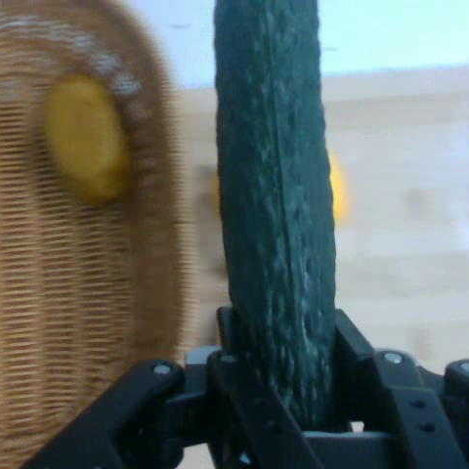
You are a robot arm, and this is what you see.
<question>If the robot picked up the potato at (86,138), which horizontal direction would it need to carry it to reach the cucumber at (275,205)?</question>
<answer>Right</answer>
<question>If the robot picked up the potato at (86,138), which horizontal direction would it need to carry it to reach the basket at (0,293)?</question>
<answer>Left</answer>
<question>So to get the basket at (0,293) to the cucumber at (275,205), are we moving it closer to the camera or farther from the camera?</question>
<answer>Closer</answer>
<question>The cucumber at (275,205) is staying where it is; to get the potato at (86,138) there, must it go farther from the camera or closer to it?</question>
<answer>Closer</answer>
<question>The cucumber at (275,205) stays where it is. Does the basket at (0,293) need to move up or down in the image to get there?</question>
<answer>Up</answer>
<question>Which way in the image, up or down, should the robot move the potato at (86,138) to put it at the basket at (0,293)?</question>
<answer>Down</answer>
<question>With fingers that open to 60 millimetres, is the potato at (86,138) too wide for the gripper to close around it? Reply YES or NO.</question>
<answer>NO</answer>
